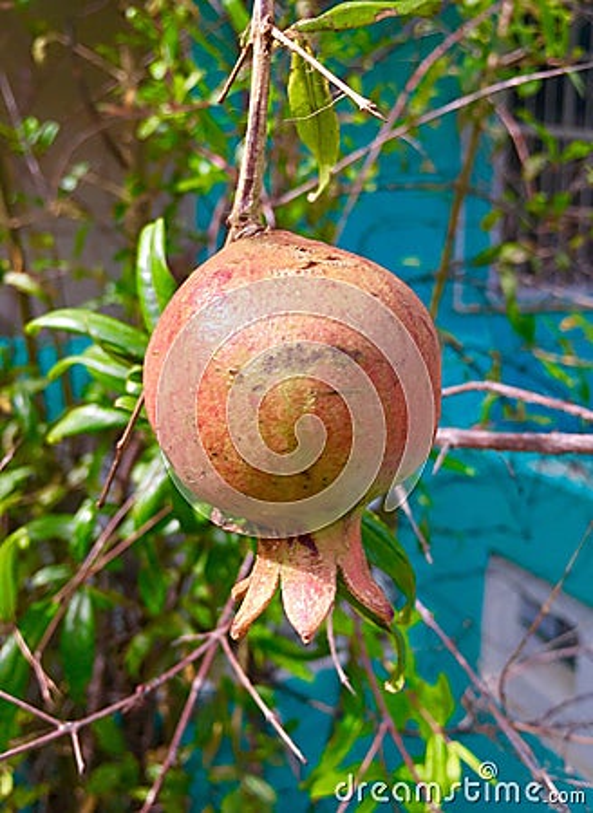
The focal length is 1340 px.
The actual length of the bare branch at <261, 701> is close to 2.0 in.
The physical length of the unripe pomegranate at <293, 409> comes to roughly 4.0 in.
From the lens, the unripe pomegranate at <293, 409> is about 13.0 in away.
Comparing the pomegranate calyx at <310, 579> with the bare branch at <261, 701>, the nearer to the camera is the pomegranate calyx.
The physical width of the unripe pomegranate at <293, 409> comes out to 2.8 in.
